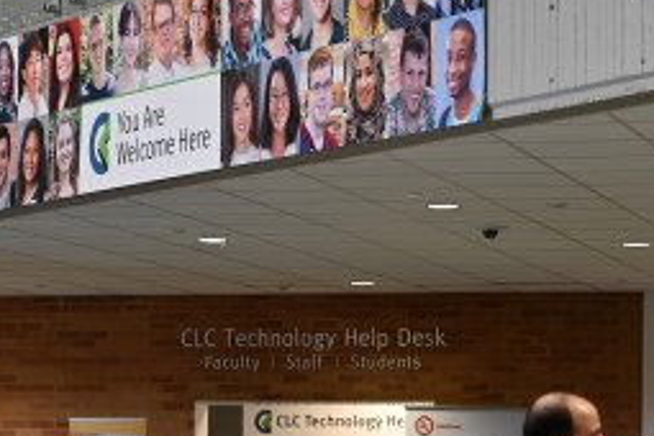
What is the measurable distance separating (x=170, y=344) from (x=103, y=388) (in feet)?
2.57

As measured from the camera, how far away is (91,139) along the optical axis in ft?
48.1

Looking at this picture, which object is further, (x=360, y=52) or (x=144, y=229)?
(x=144, y=229)

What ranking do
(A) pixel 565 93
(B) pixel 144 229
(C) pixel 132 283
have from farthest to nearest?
(C) pixel 132 283 → (B) pixel 144 229 → (A) pixel 565 93

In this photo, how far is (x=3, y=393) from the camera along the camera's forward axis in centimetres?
2418

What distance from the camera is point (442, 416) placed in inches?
844

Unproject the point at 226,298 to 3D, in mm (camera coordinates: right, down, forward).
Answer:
(-928, 750, 23568)

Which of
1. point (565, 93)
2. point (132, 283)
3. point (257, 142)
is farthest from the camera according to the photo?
point (132, 283)

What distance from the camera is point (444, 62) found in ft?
38.0

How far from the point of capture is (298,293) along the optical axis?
76.2 feet

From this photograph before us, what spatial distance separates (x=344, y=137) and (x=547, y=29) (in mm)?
1779

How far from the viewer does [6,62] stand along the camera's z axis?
15.7 m

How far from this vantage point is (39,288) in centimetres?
2299

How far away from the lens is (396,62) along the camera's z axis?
11.9m

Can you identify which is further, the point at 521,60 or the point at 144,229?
the point at 144,229

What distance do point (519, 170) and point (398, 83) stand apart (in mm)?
1608

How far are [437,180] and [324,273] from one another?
691cm

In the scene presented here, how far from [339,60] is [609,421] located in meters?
10.5

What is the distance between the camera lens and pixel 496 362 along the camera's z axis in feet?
74.3

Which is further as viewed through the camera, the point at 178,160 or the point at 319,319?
the point at 319,319

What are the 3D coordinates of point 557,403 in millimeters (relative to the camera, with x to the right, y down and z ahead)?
(637, 513, 7000)

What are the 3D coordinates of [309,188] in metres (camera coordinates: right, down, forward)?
(-0.10, -0.17, 14.40)

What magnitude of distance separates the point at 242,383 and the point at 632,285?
3913 mm
